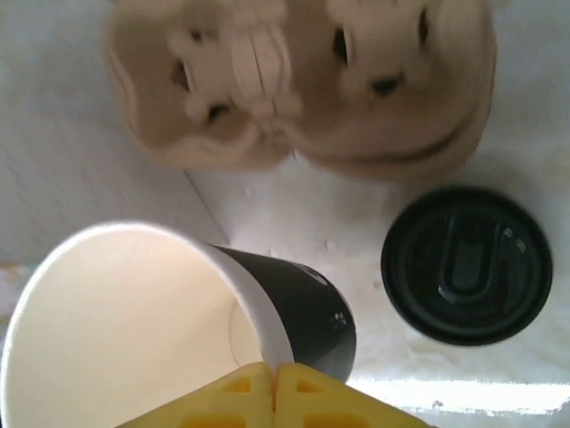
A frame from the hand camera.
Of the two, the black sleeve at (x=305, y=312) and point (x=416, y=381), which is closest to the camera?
black sleeve at (x=305, y=312)
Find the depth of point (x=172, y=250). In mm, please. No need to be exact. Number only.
136
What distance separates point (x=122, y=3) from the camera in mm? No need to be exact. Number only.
245
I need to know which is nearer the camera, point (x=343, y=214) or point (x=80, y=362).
point (x=80, y=362)
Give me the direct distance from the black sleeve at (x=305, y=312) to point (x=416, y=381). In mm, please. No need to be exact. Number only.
205
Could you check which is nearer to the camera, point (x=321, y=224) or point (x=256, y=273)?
point (x=256, y=273)
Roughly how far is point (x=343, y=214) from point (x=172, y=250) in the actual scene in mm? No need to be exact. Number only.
199
